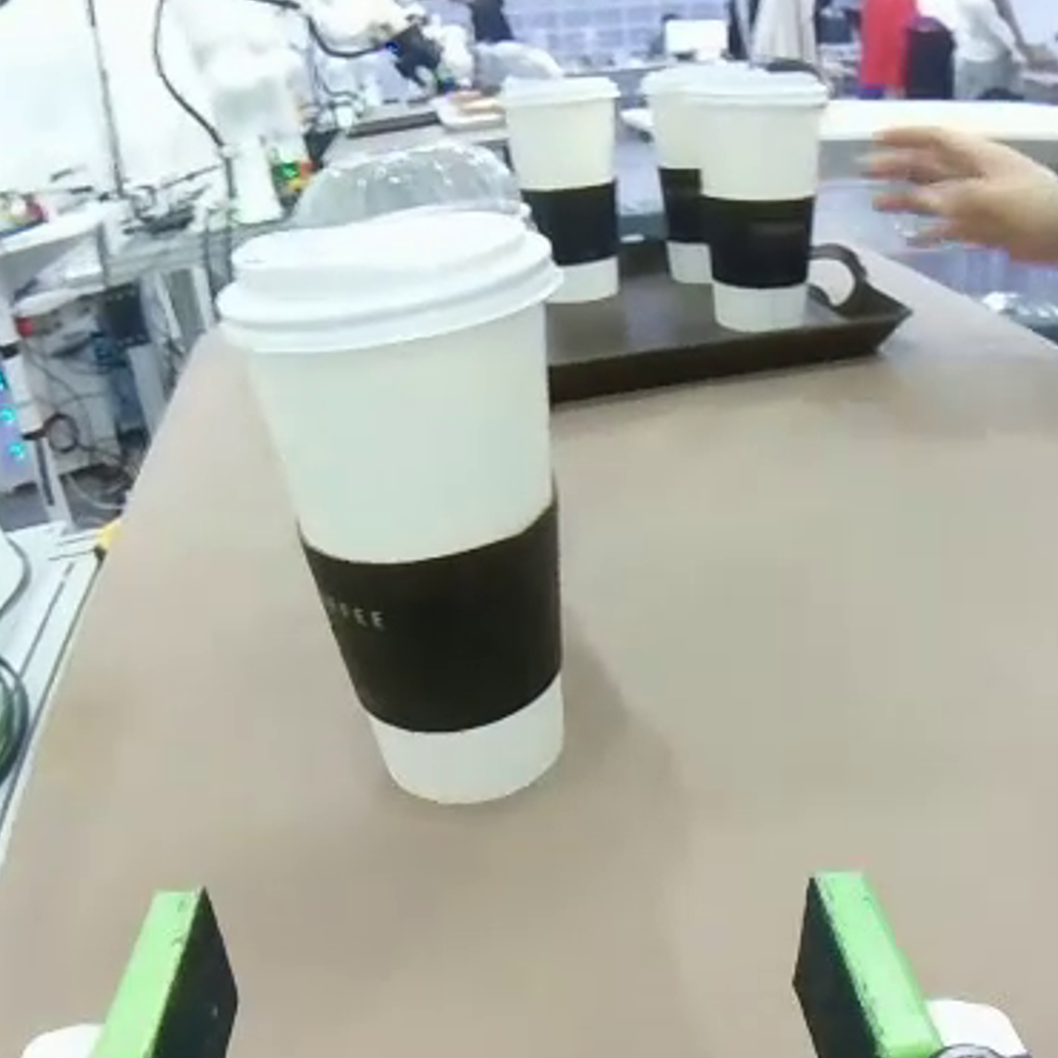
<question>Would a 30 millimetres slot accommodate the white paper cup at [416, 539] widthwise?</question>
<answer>Nope.</answer>
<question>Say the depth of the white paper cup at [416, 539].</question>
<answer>Approximately 0.260 metres.</answer>
